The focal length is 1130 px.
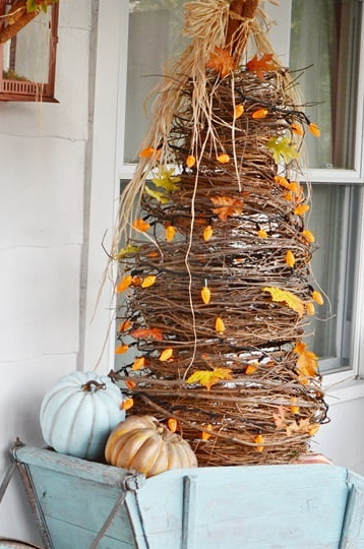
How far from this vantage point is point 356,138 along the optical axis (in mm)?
4318

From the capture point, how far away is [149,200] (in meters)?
2.88

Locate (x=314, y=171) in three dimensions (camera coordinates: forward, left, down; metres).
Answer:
(4.11, -0.47, -0.37)

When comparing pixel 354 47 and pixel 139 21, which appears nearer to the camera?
pixel 139 21

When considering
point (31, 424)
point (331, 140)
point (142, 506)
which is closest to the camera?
point (142, 506)

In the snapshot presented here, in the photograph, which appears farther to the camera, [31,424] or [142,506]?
[31,424]

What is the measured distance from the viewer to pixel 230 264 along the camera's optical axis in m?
2.69

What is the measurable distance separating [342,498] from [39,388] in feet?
2.76

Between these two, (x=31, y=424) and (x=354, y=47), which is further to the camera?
(x=354, y=47)

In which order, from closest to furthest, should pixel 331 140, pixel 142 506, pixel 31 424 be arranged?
pixel 142 506, pixel 31 424, pixel 331 140

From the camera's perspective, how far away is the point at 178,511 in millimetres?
2493

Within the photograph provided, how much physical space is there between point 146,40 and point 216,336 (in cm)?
108

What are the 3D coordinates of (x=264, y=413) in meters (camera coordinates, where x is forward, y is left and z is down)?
(2.69, -0.20, 0.33)

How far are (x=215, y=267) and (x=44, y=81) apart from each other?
0.60 metres

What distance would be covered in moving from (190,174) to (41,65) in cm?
44

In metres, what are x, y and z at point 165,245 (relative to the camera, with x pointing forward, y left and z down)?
(2.75, 0.04, -0.07)

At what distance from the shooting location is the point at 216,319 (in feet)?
8.75

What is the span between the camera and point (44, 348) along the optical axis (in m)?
2.95

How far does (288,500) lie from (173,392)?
37 cm

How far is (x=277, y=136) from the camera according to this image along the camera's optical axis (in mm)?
2755

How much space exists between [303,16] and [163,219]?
5.04 feet

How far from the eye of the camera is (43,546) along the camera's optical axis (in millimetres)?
2947

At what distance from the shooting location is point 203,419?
2683 mm
